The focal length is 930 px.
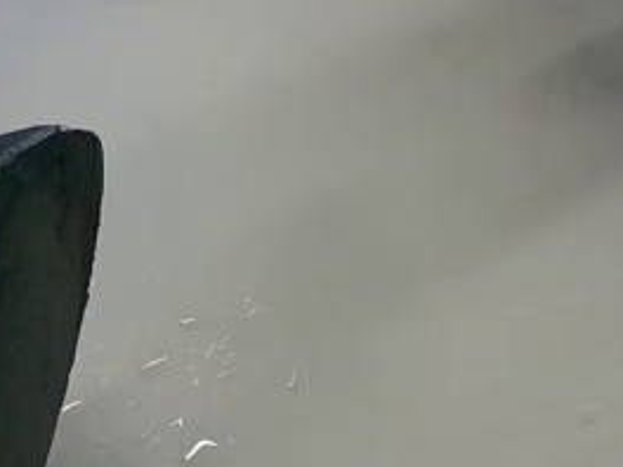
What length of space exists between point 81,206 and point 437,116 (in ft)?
0.394

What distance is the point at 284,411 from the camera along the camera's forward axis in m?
0.164

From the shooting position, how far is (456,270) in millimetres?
184

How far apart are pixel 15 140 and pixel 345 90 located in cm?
12.4

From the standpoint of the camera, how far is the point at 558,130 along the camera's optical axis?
20.8 cm

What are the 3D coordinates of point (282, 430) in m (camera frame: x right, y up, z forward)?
(-0.005, -0.034, 0.163)

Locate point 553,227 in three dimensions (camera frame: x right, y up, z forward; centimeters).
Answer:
(5.1, 0.1, 19.5)

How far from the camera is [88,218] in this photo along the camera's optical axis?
0.324ft

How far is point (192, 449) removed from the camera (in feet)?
0.519

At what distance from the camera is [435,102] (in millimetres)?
204

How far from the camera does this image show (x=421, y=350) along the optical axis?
17.4 cm

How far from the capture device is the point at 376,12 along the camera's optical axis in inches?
8.33

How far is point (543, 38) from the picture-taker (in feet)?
0.722

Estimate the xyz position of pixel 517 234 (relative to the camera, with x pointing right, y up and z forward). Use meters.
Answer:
(0.043, 0.000, 0.192)

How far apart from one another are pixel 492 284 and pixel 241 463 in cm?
6.1
